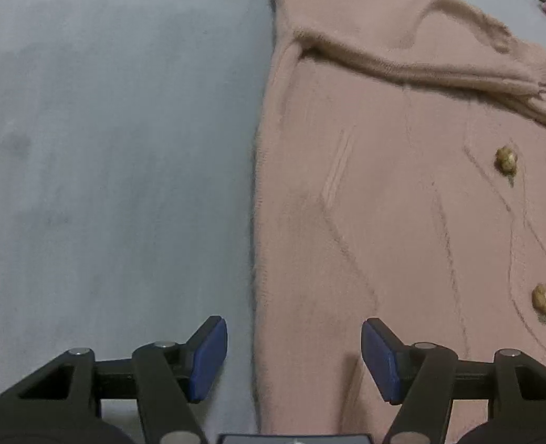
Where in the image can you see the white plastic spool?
white plastic spool not found

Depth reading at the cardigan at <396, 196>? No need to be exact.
9 inches

